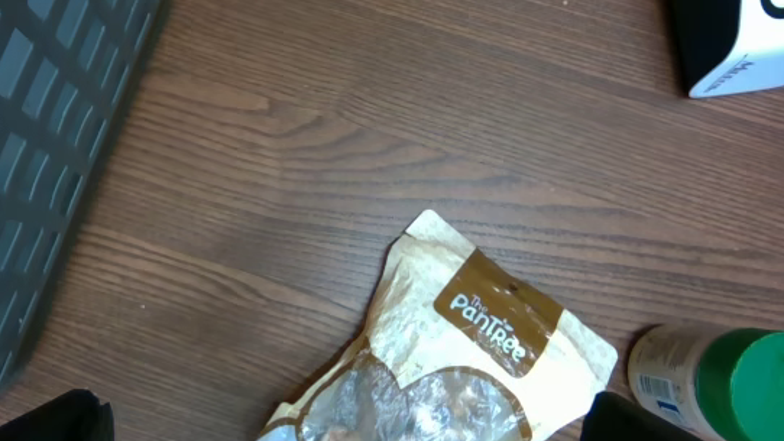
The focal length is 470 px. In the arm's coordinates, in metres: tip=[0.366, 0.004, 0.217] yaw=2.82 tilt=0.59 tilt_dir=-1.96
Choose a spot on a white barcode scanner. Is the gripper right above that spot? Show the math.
White barcode scanner: at (732, 25)
Spot straight below the gripper: (313, 346)
Error right in the image ≈ 0.264 m
Error up in the image ≈ 0.205 m
Image right, in the arm's axes = (cos(yaw), sin(yaw)) = (cos(2.82), sin(2.82)) = (-0.949, 0.316)
Image up, in the arm's axes = (-sin(yaw), cos(yaw)) = (-0.316, -0.949)
Move = error right · image right + error up · image up = 0.264 · (-0.949, 0.316) + 0.205 · (-0.316, -0.949) = (-0.315, -0.111) m
Target = tip + move = (0.366, 0.004) + (-0.315, -0.111) = (0.051, -0.107) m
Distance to move = √((-0.315)² + (-0.111)²) = 0.334 m
Lined up (within 0.02 m)? 0.334 ≥ 0.02, so no
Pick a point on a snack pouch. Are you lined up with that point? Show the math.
Snack pouch: at (472, 367)
Spot straight below the gripper: (313, 346)
Error right in the image ≈ 0.096 m
Error up in the image ≈ -0.010 m
Image right, in the arm's axes = (cos(yaw), sin(yaw)) = (cos(2.82), sin(2.82)) = (-0.949, 0.316)
Image up, in the arm's axes = (-sin(yaw), cos(yaw)) = (-0.316, -0.949)
Move = error right · image right + error up · image up = 0.096 · (-0.949, 0.316) + (-0.010) · (-0.316, -0.949) = (-0.088, 0.040) m
Target = tip + move = (0.366, 0.004) + (-0.088, 0.040) = (0.278, 0.044) m
Distance to move = √((-0.088)² + 0.040²) = 0.097 m
Lined up (within 0.02 m)? 0.097 ≥ 0.02, so no
